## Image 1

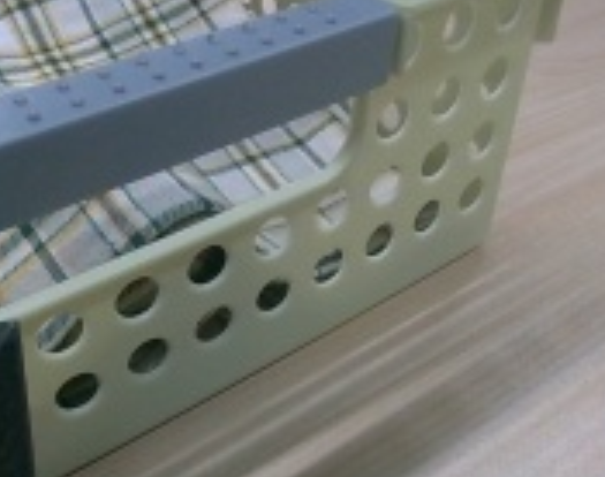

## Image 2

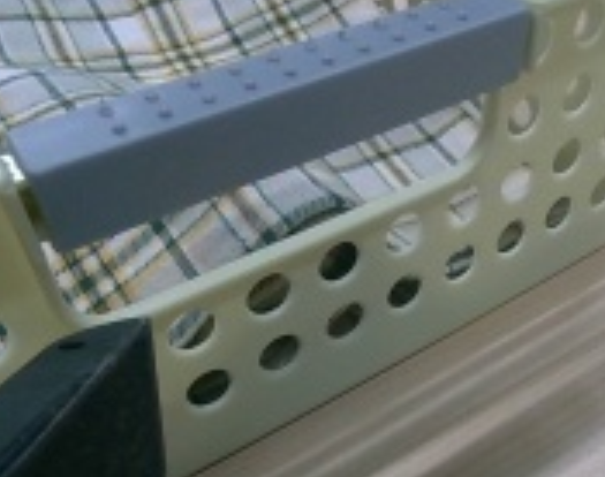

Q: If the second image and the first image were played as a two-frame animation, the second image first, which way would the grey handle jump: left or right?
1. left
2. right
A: 1
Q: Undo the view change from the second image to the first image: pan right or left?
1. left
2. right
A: 1
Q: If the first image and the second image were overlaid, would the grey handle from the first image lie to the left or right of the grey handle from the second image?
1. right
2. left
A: 2
